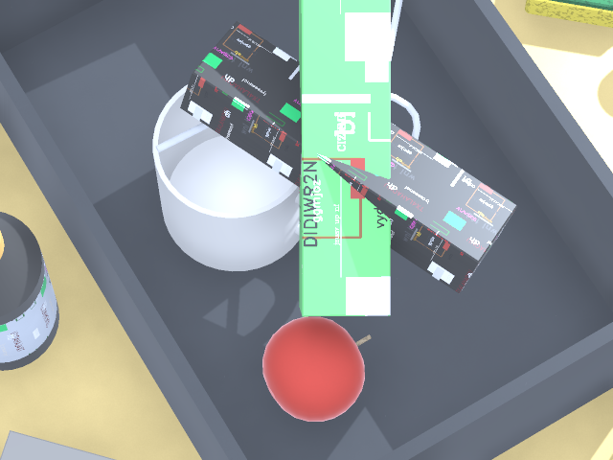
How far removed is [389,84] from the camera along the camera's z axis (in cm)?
114.2

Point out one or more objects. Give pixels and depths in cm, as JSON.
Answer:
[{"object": "box", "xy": [417, 190], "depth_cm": 114.7}]

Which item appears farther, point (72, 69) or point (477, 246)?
point (72, 69)

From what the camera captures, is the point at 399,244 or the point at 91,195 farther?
the point at 91,195

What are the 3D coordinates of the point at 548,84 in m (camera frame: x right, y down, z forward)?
(0.134, -0.080, 1.172)

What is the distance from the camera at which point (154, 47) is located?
1.310 meters

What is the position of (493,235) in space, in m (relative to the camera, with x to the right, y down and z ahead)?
(0.101, 0.003, 1.144)

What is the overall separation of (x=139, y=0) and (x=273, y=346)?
261mm

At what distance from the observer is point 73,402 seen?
1.230m

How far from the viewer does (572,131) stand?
1162mm

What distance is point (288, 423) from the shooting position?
4.011 feet

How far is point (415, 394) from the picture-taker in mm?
1229

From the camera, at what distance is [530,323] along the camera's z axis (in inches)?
49.02

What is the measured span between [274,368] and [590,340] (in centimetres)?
18.1

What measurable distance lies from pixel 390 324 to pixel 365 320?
0.015 meters

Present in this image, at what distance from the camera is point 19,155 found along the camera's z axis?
50.64 inches

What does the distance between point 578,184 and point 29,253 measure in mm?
308

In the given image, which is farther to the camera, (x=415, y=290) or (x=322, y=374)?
(x=415, y=290)
